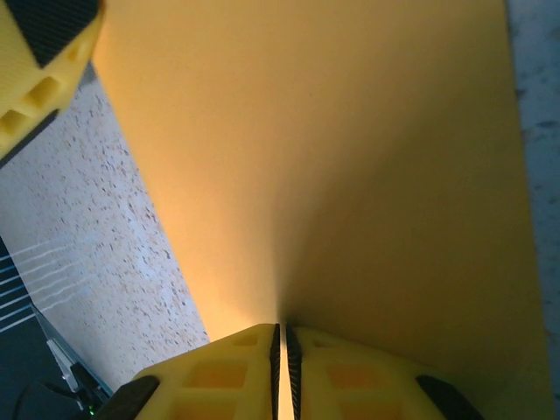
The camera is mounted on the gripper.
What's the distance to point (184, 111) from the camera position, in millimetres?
88 millimetres.
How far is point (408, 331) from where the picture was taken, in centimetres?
About 6.6 centimetres from the camera.
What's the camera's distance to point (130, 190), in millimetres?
128 millimetres, roughly.
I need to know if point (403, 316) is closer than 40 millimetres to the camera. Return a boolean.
False
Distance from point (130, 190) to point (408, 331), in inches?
I get 4.2 inches.
